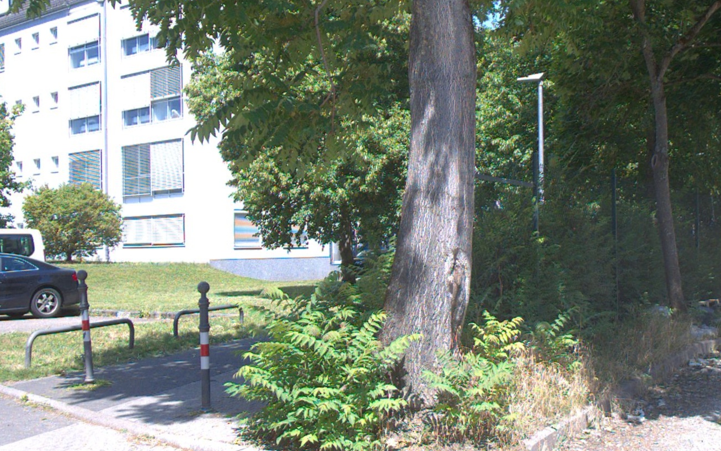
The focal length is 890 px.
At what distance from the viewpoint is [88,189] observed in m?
36.8

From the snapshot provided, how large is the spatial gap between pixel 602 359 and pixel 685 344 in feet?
6.17

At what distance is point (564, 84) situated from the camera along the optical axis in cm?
1394

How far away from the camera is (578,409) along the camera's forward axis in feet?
21.0

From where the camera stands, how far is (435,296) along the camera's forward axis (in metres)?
6.00

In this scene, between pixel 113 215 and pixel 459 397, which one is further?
pixel 113 215

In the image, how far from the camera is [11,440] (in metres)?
6.74

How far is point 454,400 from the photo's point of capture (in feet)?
19.4

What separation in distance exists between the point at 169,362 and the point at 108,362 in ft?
2.43

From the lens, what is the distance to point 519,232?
8.77 metres

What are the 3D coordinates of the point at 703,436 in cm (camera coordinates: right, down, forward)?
(245, 144, 628)

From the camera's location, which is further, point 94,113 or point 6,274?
point 94,113

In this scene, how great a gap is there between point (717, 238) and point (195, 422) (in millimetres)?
13551

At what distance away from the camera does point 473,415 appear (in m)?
5.73

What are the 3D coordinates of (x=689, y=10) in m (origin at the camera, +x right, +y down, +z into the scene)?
(4.13, -2.56, 11.05)

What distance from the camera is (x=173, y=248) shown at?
39.0 meters

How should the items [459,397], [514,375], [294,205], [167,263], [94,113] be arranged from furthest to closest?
[94,113] > [167,263] > [294,205] > [514,375] > [459,397]

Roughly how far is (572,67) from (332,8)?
6.48 meters

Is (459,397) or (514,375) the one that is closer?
(459,397)

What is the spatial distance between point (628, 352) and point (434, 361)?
12.8ft

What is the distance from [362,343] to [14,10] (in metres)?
4.48

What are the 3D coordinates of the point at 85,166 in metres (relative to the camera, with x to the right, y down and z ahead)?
(-13.25, -2.67, 43.36)

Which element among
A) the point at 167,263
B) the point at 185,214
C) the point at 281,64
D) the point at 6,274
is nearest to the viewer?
the point at 281,64
